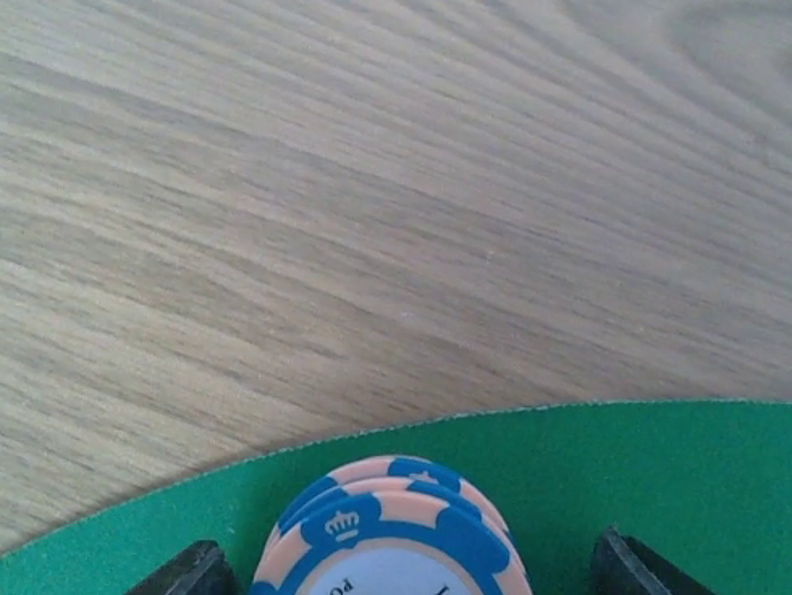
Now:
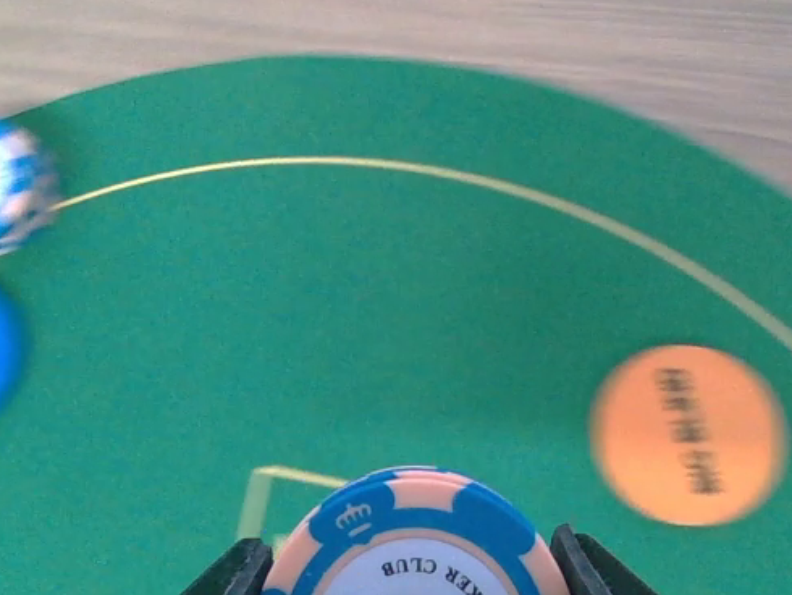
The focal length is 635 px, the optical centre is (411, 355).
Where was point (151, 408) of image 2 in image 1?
out of view
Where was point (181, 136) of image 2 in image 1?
[777, 550]
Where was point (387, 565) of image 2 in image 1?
moved
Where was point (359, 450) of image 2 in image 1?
out of view
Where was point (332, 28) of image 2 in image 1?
out of view
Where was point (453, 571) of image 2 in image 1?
moved
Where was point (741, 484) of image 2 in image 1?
out of view
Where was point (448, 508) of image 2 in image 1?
moved
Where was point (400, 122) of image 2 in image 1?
out of view
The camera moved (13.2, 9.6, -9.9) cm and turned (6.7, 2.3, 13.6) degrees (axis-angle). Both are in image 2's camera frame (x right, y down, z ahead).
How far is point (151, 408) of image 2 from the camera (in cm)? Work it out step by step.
Same point in image 1: out of view, so can't triangulate
Depth ≈ 18.0 cm
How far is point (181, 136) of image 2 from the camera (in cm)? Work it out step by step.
Same point in image 1: (777, 550)
Lens distortion: small
Without the rotation = (777, 550) rotated by (-6.7, -2.3, -13.6) degrees = (800, 537)
Parallax in x = 800 - 181 = 619 px
Pixels from centre = 800 - 411 = 389 px
Depth = (focal length · move right - pixels from centre · move ahead) / parallax = (635 · 13.2 - 389 · (-9.9)) / 619 = (8382 - (-3851.1)) / 619 = 12233.1 / 619 = 19.8 cm
